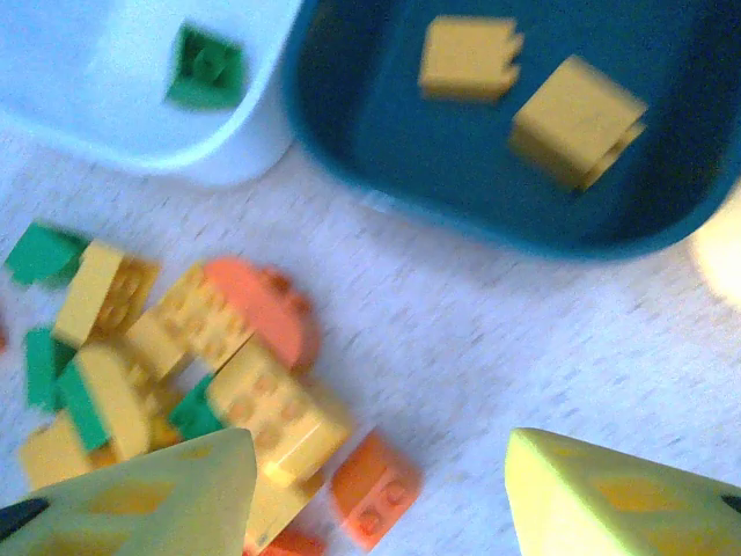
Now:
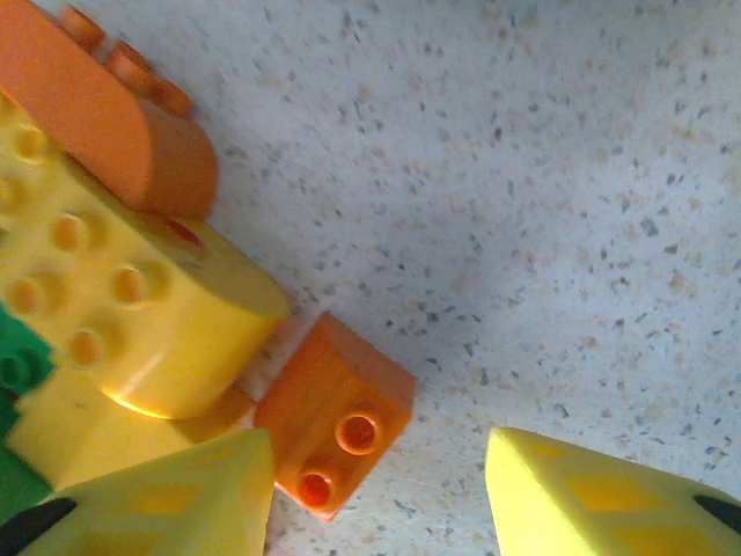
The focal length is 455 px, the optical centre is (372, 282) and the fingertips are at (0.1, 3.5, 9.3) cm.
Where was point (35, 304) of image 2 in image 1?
[241, 415]
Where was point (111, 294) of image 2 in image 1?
[277, 414]
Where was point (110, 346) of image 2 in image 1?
[273, 440]
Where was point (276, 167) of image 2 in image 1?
[352, 343]
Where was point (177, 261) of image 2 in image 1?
[311, 399]
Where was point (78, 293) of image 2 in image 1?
[260, 412]
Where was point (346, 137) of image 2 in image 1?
[395, 330]
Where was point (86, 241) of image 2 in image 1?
[268, 387]
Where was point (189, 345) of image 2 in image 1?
[310, 441]
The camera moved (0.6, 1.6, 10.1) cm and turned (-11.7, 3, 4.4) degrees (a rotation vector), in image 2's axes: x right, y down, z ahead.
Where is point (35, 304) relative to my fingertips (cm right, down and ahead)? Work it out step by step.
Match in image 1: (241, 415)
Lens distortion: small
With the camera's turn undone = (241, 415) rotated by (11.7, -3, -4.4) degrees = (227, 330)
Disparity in x = 227 - 35 = 192 px
Pixels from centre = 227 - 372 = -145 px
Depth = (focal length * move right - pixels from centre * move ahead) / disparity = (455 * 0.6 - (-145) * 10.1) / 192 = (273 - (-1464.5)) / 192 = 1737.5 / 192 = 9.0 cm
Right of the camera = (x - centre x) * depth / focal length = (35 - 372) * 9.0 / 455 = -6.7 cm
Down from the camera = (y - centre y) * depth / focal length = (304 - 282) * 9.0 / 455 = 0.4 cm
Offset = (right, down, depth) - fingertips = (-6.7, 0.4, 9.0) - (0.1, 3.5, 9.3) = (-6.8, -3.1, -0.3) cm
Is that point where the fingertips would close? no
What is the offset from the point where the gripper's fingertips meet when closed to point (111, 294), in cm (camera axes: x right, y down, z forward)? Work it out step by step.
Match in image 1: (277, 414)
Lens distortion: small
With the camera's turn undone = (277, 414) rotated by (11.7, -3, -4.4) degrees = (263, 326)
Disparity in x = 263 - 111 = 152 px
Pixels from centre = 263 - 372 = -109 px
Depth = (focal length * move right - pixels from centre * move ahead) / disparity = (455 * 0.6 - (-109) * 10.1) / 152 = (273 - (-1100.9)) / 152 = 1373.9 / 152 = 9.0 cm
Right of the camera = (x - centre x) * depth / focal length = (111 - 372) * 9.0 / 455 = -5.2 cm
Down from the camera = (y - centre y) * depth / focal length = (294 - 282) * 9.0 / 455 = 0.2 cm
Offset = (right, down, depth) - fingertips = (-5.2, 0.2, 9.0) - (0.1, 3.5, 9.3) = (-5.3, -3.3, -0.3) cm
Is that point where the fingertips would close? no
